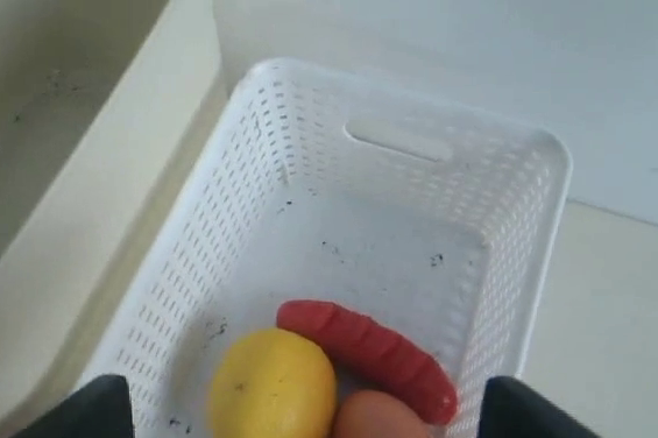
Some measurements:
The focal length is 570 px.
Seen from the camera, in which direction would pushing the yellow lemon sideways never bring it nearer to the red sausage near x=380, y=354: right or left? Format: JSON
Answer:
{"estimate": "left"}
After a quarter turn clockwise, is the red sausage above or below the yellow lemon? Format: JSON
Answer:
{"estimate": "below"}
